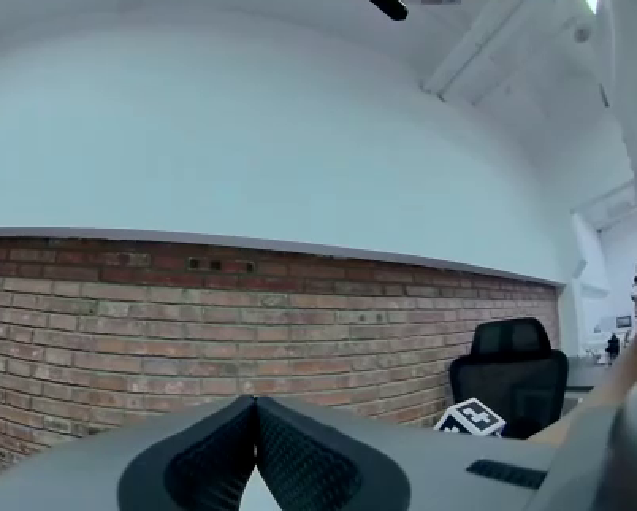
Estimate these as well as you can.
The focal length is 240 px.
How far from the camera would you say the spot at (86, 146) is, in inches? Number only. 21.0
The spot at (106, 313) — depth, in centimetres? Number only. 53.8
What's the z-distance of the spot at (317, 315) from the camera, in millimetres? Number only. 850
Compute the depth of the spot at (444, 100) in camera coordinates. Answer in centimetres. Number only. 173.8
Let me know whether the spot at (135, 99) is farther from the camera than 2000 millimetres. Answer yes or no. No
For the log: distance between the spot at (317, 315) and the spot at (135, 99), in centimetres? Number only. 108.6
